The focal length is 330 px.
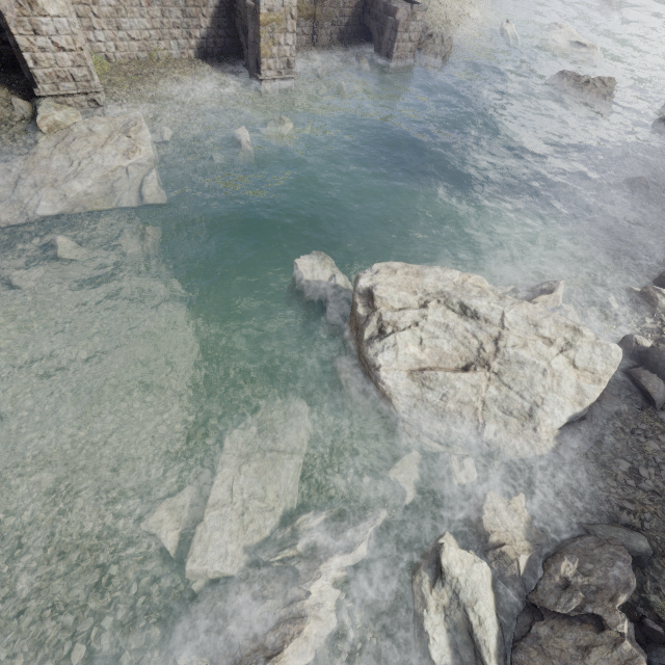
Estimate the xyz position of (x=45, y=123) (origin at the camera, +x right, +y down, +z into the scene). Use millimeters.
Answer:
(-11233, -8186, 13000)

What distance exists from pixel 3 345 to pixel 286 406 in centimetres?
847

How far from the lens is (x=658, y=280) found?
38.6 feet

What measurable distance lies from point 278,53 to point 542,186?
15606 millimetres

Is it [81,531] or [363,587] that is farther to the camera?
[81,531]

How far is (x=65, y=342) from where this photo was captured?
10.1 meters

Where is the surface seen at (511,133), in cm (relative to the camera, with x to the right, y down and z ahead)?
(1107, -1229, 2053)

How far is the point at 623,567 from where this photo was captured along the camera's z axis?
619 centimetres

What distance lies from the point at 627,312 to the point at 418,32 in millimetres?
21269

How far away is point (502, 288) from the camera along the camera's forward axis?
11.7 m

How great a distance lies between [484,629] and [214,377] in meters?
8.57

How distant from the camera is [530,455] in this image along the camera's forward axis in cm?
841

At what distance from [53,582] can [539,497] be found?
35.8 ft

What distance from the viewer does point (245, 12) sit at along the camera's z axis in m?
16.5

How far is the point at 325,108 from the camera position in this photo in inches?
751

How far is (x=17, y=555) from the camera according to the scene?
724 centimetres

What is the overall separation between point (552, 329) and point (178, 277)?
462 inches

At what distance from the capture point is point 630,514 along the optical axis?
291 inches

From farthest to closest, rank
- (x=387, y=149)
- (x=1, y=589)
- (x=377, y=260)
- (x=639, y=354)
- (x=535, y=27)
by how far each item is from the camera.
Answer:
(x=535, y=27) > (x=387, y=149) > (x=377, y=260) > (x=639, y=354) > (x=1, y=589)

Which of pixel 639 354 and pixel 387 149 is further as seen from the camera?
pixel 387 149

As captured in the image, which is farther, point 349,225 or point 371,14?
point 371,14

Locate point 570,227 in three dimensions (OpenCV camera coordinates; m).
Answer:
(11.03, -4.88, 15.38)

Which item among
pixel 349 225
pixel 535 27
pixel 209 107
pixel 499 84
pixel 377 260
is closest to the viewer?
pixel 377 260
